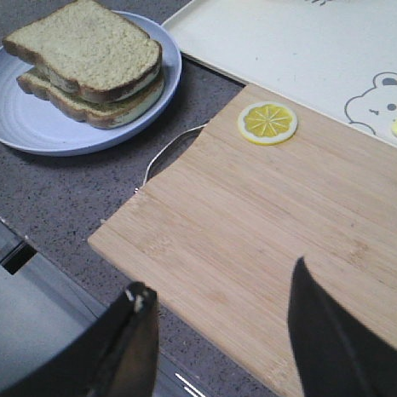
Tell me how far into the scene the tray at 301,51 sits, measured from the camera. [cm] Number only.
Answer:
49.9
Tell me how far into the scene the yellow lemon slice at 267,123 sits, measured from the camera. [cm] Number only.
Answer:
41.2
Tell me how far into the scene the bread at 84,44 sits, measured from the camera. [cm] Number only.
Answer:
43.9
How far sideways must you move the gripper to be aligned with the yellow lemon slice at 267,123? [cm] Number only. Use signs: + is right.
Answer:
5.0
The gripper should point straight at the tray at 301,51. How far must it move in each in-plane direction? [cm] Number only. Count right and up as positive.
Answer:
[9.9, 5.5]
